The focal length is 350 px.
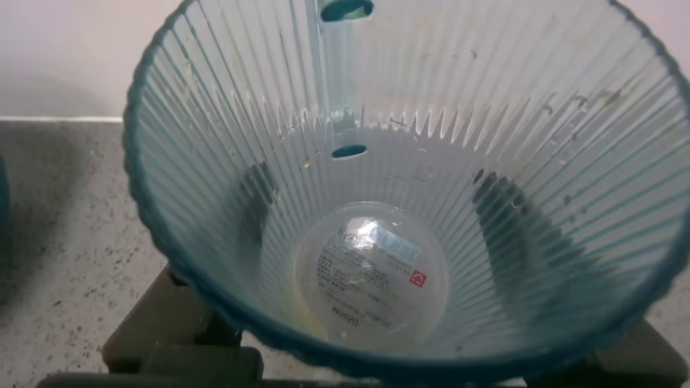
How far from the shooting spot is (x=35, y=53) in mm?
272

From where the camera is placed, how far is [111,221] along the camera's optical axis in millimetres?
256

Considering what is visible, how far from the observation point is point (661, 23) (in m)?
0.300

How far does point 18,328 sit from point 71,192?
0.106 metres

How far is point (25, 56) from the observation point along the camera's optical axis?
10.72 inches

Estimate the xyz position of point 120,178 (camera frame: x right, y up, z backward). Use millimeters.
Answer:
(-181, 16, -282)

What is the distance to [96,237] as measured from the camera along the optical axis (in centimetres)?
24.6

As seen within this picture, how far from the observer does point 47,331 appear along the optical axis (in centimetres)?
20.5

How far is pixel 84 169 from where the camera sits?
0.931 ft

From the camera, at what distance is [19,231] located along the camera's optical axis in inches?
9.58

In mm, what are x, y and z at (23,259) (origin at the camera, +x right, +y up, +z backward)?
(-213, -41, -231)

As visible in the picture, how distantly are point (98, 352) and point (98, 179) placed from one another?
14.2 cm

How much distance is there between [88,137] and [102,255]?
0.428 feet

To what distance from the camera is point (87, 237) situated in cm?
24.6

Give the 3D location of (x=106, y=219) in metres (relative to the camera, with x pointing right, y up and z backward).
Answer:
(-0.175, -0.016, -0.257)

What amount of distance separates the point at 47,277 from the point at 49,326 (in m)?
0.035

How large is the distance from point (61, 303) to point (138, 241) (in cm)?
5.6

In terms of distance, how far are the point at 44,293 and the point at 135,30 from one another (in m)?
0.197
